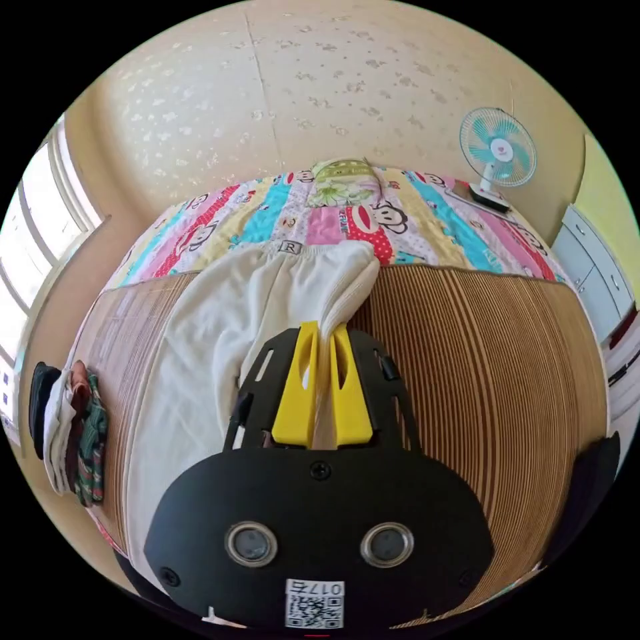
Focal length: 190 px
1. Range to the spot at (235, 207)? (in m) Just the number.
0.598
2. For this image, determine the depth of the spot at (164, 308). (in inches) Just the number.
14.7
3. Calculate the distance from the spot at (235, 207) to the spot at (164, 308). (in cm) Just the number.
47.8
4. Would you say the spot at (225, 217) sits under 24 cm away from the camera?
no
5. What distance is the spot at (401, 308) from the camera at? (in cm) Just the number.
29.5
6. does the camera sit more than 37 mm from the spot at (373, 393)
yes
